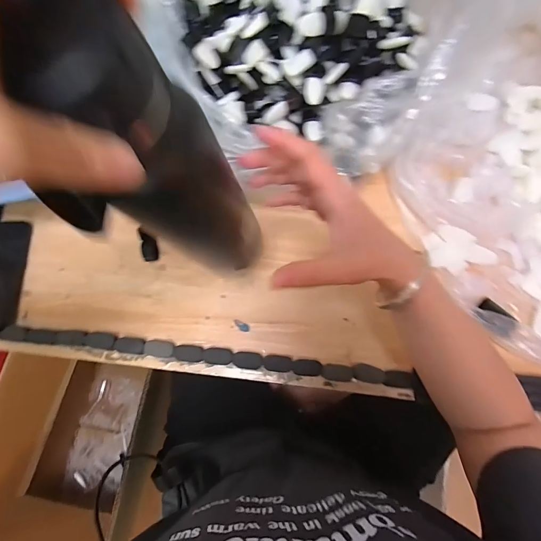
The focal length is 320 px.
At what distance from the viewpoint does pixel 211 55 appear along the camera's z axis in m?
0.429

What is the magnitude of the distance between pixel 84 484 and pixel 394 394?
103.6 cm

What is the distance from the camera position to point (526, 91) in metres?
0.478

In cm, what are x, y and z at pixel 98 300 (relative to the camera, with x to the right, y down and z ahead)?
(-24.2, 4.2, 45.2)

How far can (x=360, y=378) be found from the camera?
1.333 feet

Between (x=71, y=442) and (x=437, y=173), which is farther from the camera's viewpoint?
(x=71, y=442)

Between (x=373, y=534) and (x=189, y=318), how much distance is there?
308mm

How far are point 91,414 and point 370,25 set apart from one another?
1236 millimetres

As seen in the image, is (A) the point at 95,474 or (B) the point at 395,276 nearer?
(B) the point at 395,276

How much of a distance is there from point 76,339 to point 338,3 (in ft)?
1.788

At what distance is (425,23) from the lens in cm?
43.4

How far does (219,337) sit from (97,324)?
6.71 inches

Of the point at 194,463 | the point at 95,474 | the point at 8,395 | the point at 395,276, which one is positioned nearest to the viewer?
the point at 395,276

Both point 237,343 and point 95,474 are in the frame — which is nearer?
point 237,343

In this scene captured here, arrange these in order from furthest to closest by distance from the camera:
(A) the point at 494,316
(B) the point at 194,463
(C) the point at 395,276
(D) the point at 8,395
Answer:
(D) the point at 8,395, (B) the point at 194,463, (A) the point at 494,316, (C) the point at 395,276

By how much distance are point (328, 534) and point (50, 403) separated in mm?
870

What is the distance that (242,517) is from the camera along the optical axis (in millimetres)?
238

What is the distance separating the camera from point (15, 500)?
0.755 metres

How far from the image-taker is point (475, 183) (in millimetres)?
471

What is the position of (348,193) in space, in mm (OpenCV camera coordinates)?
(56, -55, 232)

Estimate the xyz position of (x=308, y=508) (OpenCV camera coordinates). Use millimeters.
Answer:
(29, 186, 251)

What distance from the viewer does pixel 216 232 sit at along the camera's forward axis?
23.1 centimetres

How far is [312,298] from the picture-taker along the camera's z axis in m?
0.438
